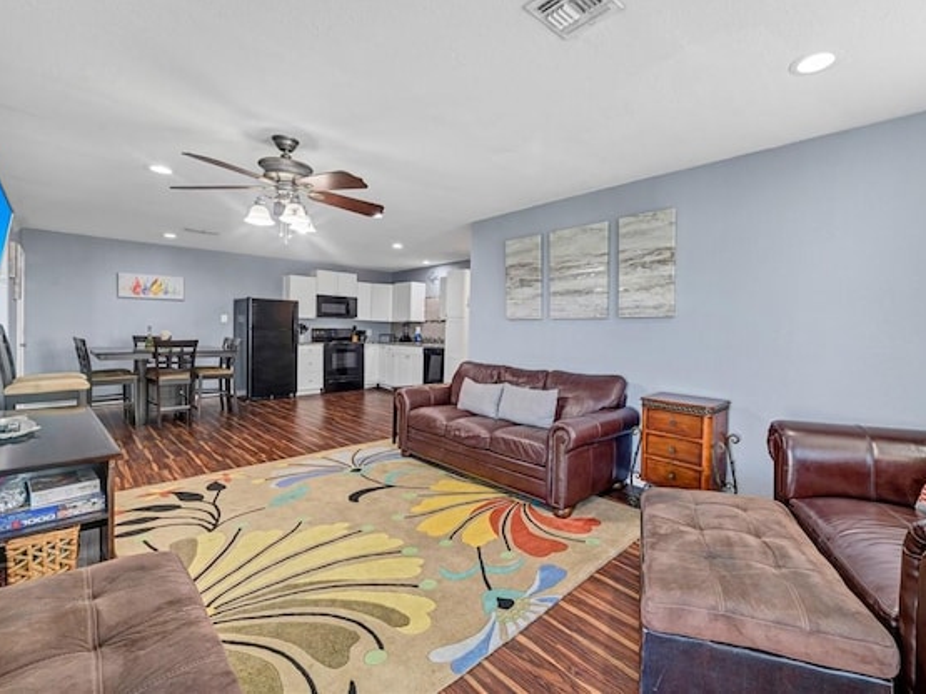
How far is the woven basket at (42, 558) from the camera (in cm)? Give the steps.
Edges: (5, 563), (79, 548)
Actual size ≈ 30.5 cm
Size in the image = √((79 − 5)² + (563 − 548)²) = 76 px
Focal length ≈ 430 px
Depth = focal length × actual size / size in the image = 430 × 30.5 / 76 = 172.6 cm
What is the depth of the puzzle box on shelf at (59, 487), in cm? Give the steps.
Edges: (28, 492), (100, 481)
Actual size ≈ 31.6 cm
Size in the image = √((100 − 28)² + (492 − 481)²) = 73 px
Depth = focal length × actual size / size in the image = 430 × 31.6 / 73 = 186.1 cm
